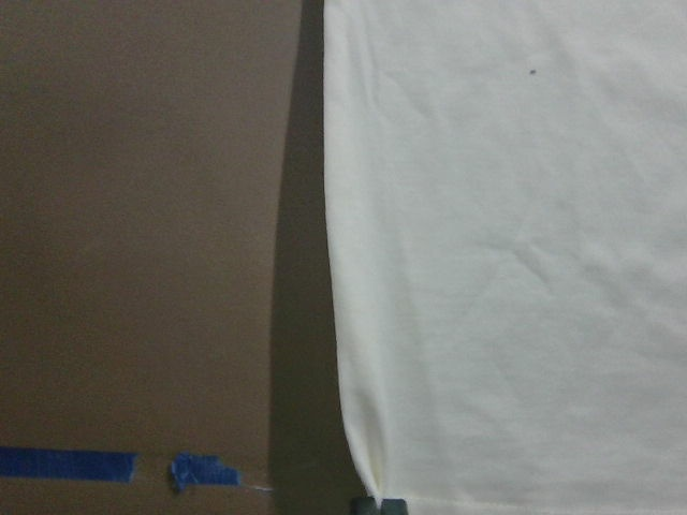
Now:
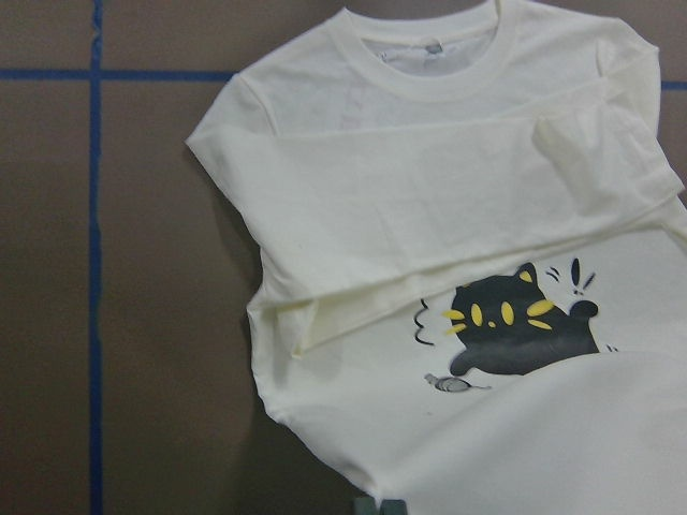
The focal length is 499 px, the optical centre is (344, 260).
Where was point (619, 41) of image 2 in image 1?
out of view
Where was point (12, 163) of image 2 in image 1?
out of view
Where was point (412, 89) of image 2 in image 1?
out of view
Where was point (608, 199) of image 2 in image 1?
out of view
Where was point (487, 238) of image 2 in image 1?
out of view
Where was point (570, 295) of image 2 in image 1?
out of view
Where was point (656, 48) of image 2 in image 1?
out of view
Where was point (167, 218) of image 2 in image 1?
out of view
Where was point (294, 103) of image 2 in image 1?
out of view
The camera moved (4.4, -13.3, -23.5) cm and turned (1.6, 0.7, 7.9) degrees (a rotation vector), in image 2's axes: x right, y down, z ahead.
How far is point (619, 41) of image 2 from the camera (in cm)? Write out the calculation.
In image 1: out of view, so can't triangulate
Estimated depth ≈ 53.8 cm
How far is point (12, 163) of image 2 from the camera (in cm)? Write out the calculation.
In image 1: out of view, so can't triangulate
Estimated depth ≈ 43.5 cm
